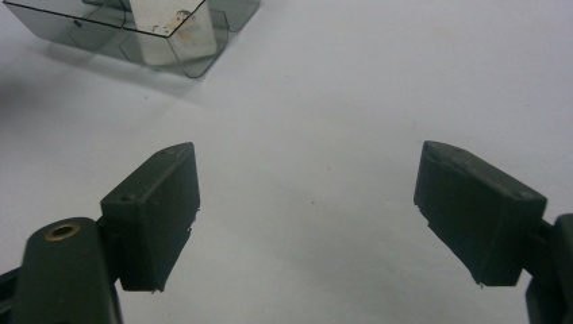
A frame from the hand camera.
[INFO] extra camera distance the card at pixel <176, 30> compared to the spot at <225, 239>: 31 millimeters.
[INFO] distance from the spot at <485, 262> to the card at pixel <176, 30>: 202 millimeters.
[INFO] depth of the spot at <485, 262>: 72 millimeters.
[INFO] the spot at <335, 141> depth (from camera): 184 millimeters.
[INFO] straight-line distance the spot at <335, 141> to the spot at <225, 239>: 88 millimeters.
[INFO] depth reading for the spot at <273, 254>: 152 millimeters.
